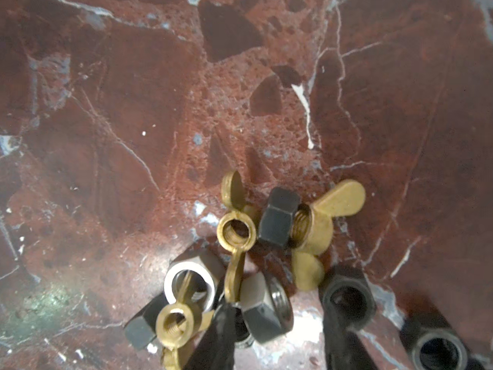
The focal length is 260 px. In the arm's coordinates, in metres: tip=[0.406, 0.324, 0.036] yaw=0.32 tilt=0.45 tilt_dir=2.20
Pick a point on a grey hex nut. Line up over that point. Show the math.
Grey hex nut: at (266, 313)
Going straight down, the gripper lands at: (280, 310)
Error right in the image: about -0.006 m
Error up in the image: about -0.001 m
Image right, in the arm's axes = (cos(yaw), sin(yaw)) = (cos(0.32), sin(0.32)) = (0.949, 0.315)
Image up, in the arm's axes = (-sin(yaw), cos(yaw)) = (-0.315, 0.949)
Move = error right * image right + error up * image up = -0.006 * (0.949, 0.315) + (-0.001) * (-0.315, 0.949) = (-0.005, -0.003) m
New position = tip + move = (0.406, 0.324) + (-0.005, -0.003) = (0.401, 0.321) m
Distance to move = sqrt((-0.005)^2 + (-0.003)^2) = 0.006 m
Lined up to begin with (within 0.02 m)? 0.006 < 0.02, so yes
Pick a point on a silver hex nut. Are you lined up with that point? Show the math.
Silver hex nut: at (191, 278)
Going straight down, the gripper lands at: (280, 310)
Error right in the image: about -0.041 m
Error up in the image: about 0.004 m
Image right, in the arm's axes = (cos(yaw), sin(yaw)) = (cos(0.32), sin(0.32)) = (0.949, 0.315)
Image up, in the arm's axes = (-sin(yaw), cos(yaw)) = (-0.315, 0.949)
Move = error right * image right + error up * image up = -0.041 * (0.949, 0.315) + 0.004 * (-0.315, 0.949) = (-0.040, -0.009) m
New position = tip + move = (0.406, 0.324) + (-0.040, -0.009) = (0.366, 0.315) m
Distance to move = sqrt((-0.040)^2 + (-0.009)^2) = 0.041 m
Lined up (within 0.02 m)? 0.041 >= 0.02, so no
